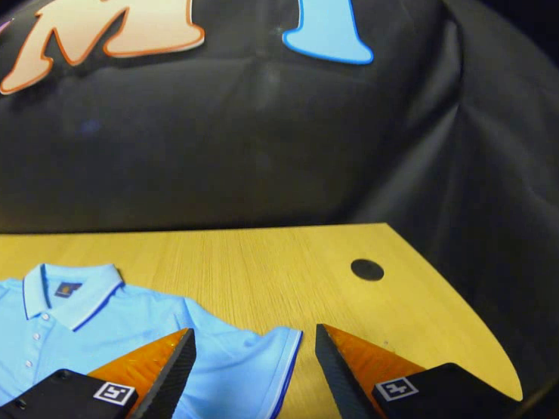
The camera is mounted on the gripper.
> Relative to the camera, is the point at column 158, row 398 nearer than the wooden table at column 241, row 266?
yes
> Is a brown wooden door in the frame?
no
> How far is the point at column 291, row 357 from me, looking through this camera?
7.4 inches
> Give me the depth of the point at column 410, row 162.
19.0 inches
